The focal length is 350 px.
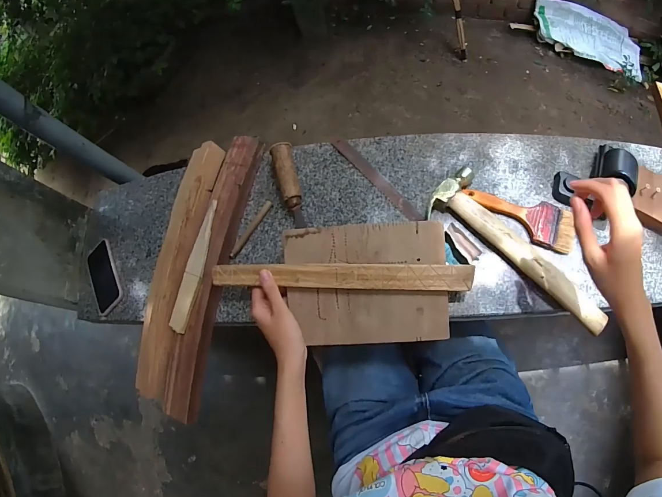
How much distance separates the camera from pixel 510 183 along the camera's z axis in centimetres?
49.2

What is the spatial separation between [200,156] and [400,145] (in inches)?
13.64

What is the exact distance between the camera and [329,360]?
1.940 ft

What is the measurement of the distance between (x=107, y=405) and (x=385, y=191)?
5.010 feet

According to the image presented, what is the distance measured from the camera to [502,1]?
1659 millimetres

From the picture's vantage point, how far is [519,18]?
5.551 ft

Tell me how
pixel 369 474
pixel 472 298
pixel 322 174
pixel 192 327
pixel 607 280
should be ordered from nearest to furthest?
pixel 607 280, pixel 369 474, pixel 472 298, pixel 192 327, pixel 322 174

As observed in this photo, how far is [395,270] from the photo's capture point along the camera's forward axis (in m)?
0.442

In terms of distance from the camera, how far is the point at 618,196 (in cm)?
24.2

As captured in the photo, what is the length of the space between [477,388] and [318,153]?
0.457 metres

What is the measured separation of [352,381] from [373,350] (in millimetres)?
62

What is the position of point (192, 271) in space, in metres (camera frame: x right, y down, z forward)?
(-0.221, 0.032, 0.529)

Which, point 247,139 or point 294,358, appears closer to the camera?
point 294,358

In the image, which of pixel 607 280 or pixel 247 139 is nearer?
pixel 607 280

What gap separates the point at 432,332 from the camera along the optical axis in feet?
1.474

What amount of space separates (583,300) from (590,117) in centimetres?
179.5

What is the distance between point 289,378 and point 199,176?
0.372 m

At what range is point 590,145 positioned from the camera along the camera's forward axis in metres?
0.475

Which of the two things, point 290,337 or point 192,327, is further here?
point 192,327

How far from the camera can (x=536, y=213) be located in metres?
0.455

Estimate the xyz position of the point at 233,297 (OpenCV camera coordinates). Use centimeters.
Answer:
(-15.7, 7.5, 54.6)

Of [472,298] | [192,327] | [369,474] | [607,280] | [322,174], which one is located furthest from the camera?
[322,174]

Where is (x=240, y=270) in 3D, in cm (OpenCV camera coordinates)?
(-12.7, 2.9, 48.2)
